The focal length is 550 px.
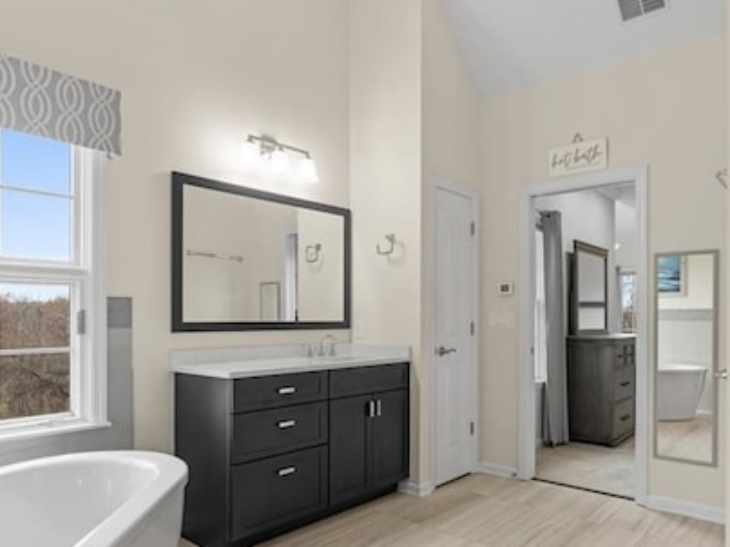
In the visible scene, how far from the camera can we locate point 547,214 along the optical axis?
4.79 metres

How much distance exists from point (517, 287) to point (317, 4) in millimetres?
2384

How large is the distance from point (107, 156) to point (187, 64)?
2.44ft

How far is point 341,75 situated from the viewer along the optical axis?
13.2ft

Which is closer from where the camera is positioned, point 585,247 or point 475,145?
point 475,145

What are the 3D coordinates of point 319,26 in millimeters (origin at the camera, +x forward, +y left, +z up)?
(3912, 293, 1671)

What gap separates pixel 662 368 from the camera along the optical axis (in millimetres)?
3203

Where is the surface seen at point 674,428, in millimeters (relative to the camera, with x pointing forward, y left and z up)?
(3167, -1896, -947)

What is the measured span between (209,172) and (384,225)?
3.84ft

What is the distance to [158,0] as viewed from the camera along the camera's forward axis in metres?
3.07

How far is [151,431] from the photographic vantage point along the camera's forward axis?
9.48 ft

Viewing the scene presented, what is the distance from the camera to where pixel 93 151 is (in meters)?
2.78

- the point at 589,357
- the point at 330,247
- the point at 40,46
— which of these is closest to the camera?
the point at 40,46

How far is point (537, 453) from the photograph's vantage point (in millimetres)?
4438

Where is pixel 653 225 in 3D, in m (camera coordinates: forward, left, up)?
(3.32, -1.79, 0.29)

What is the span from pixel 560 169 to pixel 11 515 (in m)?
3.54

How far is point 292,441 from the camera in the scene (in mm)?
2874

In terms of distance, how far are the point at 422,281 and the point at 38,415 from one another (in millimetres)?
2191

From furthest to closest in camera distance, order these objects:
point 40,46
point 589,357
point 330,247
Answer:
point 589,357, point 330,247, point 40,46

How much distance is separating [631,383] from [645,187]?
2.34 meters

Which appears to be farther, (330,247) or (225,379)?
(330,247)

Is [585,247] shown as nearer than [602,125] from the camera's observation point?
No

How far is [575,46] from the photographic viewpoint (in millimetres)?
3641
